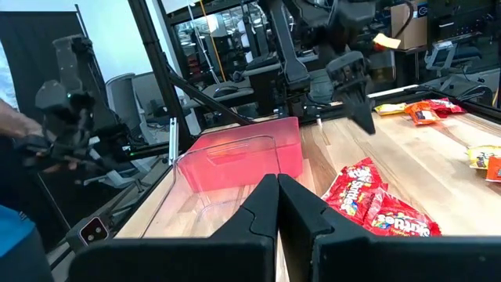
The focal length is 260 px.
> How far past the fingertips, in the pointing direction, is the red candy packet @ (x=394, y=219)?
around 145 mm
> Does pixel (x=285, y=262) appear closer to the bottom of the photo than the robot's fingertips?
yes
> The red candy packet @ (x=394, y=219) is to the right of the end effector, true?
yes
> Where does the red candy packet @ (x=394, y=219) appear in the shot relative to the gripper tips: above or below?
below
